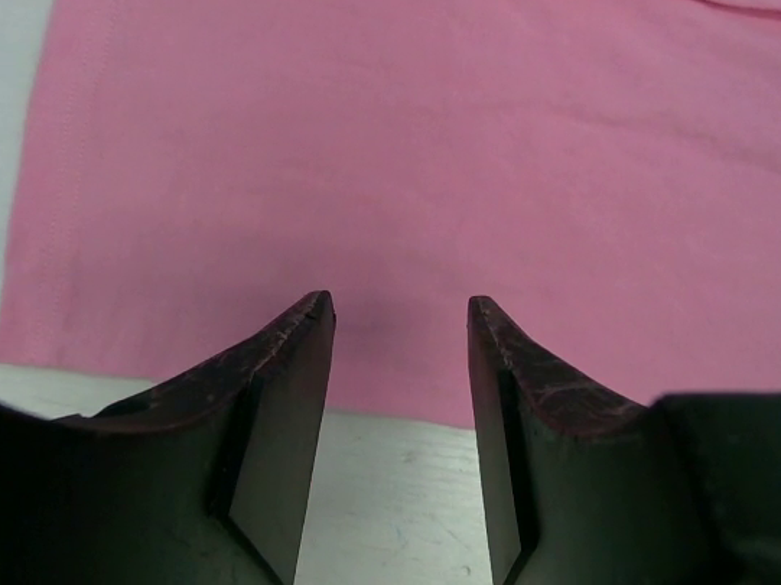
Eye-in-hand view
fingers to the pink cloth @ (x=289, y=101) how far
Report lengths in cm.
10.7 centimetres
